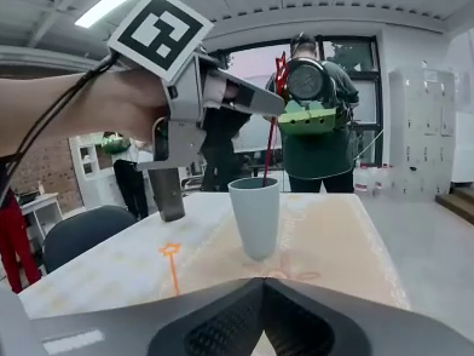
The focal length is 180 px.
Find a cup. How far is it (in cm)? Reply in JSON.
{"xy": [255, 216], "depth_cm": 26.8}
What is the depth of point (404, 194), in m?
2.229
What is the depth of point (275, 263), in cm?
28.2
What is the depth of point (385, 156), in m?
2.663
